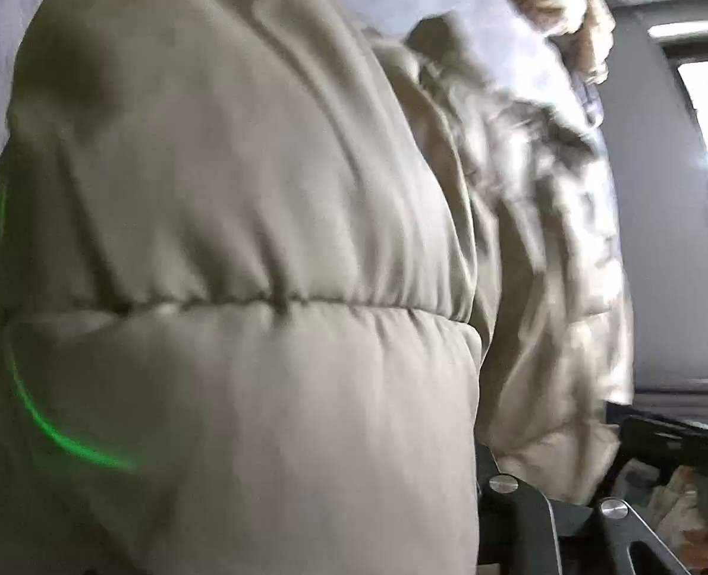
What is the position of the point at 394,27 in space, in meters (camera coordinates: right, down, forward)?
(0.025, -0.196, 0.223)

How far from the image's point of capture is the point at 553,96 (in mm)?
462

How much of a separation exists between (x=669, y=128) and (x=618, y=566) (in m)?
1.18

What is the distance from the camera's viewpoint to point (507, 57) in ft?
1.20

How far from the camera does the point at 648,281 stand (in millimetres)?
807

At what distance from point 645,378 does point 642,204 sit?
525 mm

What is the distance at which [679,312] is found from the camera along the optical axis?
2.401ft

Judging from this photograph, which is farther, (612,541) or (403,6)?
(403,6)

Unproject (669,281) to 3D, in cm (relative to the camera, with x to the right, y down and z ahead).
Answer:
(88.9, -3.6, 75.4)

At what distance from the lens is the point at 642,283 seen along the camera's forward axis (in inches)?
32.37

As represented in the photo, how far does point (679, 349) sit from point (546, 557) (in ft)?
3.72

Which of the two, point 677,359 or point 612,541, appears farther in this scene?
point 677,359

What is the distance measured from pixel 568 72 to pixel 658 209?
50.7 centimetres

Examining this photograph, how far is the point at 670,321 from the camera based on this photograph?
75.7 cm

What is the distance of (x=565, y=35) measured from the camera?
517 mm

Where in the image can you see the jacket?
[242,271]

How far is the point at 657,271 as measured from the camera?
2.567 ft
